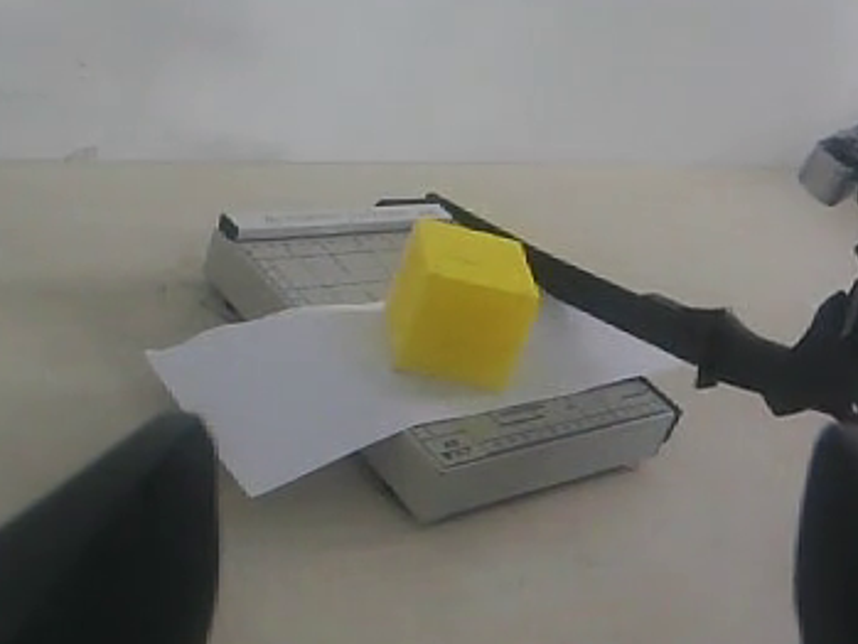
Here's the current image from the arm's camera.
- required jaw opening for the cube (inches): 3.0
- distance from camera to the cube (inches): 23.4
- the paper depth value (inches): 22.6
